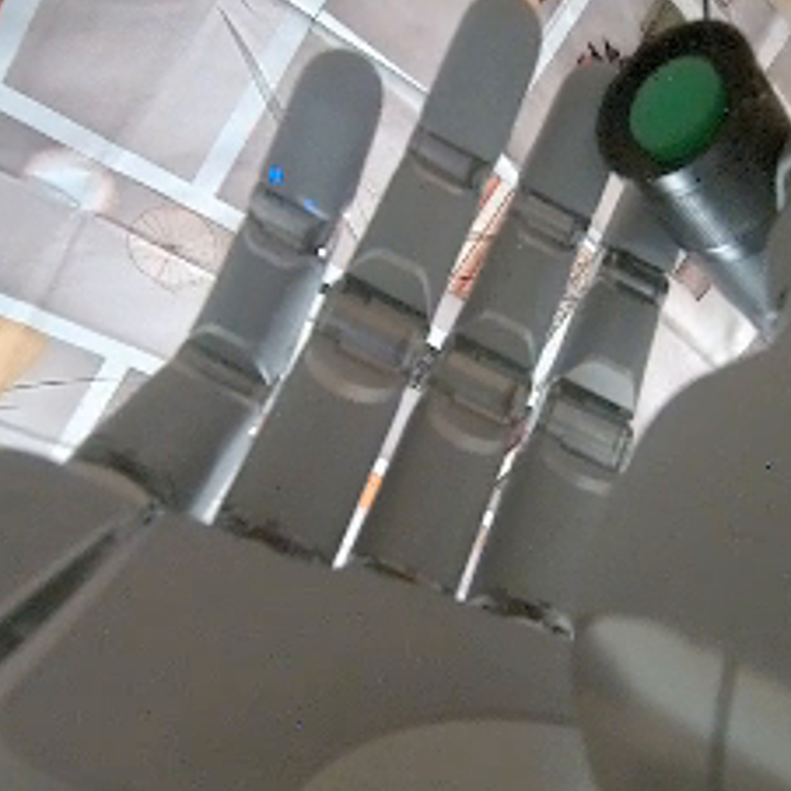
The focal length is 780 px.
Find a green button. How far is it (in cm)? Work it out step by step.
Position in the image: (677, 110)
Endpoints: (649, 78), (708, 138)
Span in pixels = √((708 - 649)² + (138 - 78)²) = 84 px
Actual span ≈ 1.4 cm
Distance from the camera = focal length · actual span / span in pixels = 780 · 1.4 / 84 = 13.0 cm
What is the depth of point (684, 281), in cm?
80.7
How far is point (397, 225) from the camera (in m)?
0.128
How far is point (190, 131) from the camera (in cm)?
57.8
